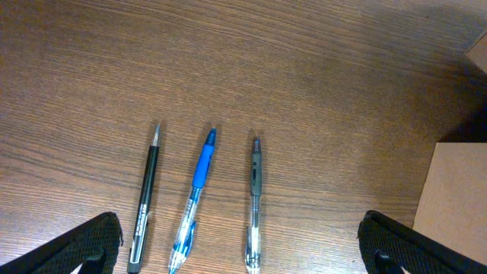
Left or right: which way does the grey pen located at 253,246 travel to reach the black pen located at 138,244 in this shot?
left
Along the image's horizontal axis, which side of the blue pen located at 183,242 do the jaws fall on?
right
